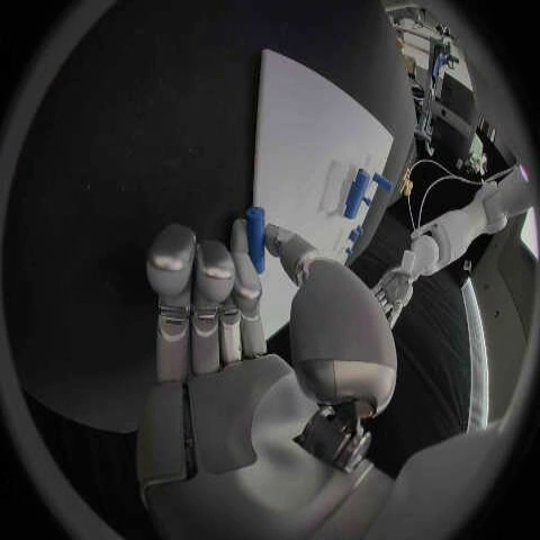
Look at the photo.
Which lies at a shorter distance from the camera: the cylinder seen at [255, 236] or the spot at pixel [243, 133]? If something is missing from the image, reply "skip".
The spot at pixel [243, 133] is nearer the lens.

